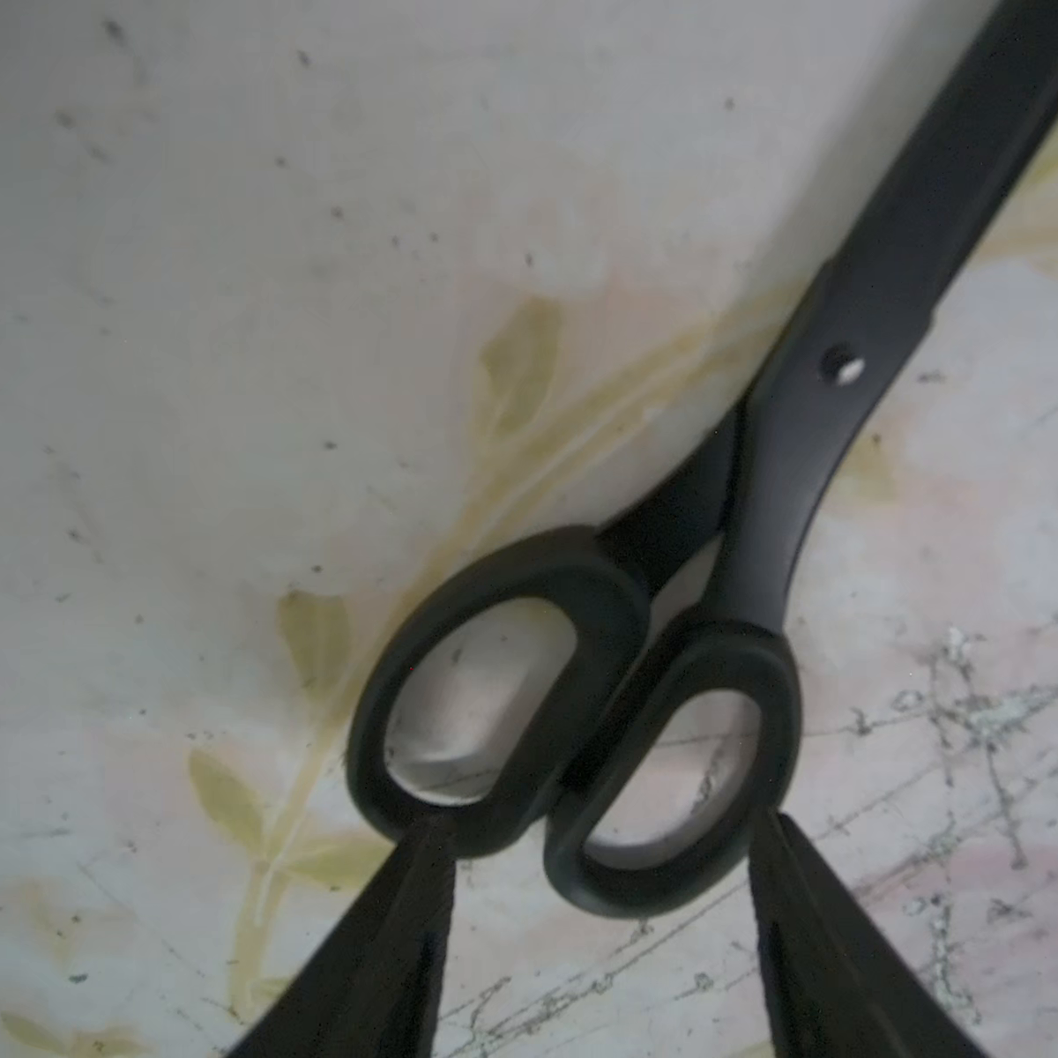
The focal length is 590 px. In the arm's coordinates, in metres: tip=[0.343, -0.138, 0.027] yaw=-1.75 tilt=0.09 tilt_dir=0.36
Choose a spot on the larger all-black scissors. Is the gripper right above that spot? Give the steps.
Larger all-black scissors: at (819, 412)
Spot straight below the gripper: (604, 798)
Error right in the picture ≈ 0.028 m
Error up in the picture ≈ 0.065 m
Picture right, in the arm's axes = (cos(yaw), sin(yaw)) = (cos(-1.75), sin(-1.75)) = (-0.178, -0.984)
Picture up, in the arm's axes = (-sin(yaw), cos(yaw)) = (0.984, -0.178)
Move = error right · picture right + error up · picture up = 0.028 · (-0.178, -0.984) + 0.065 · (0.984, -0.178) = (0.059, -0.039) m
Goal = tip + move = (0.343, -0.138) + (0.059, -0.039) = (0.402, -0.177) m
Distance to move = √(0.059² + (-0.039)²) = 0.071 m
Lined up (within 0.02 m)? 0.071 ≥ 0.02, so no
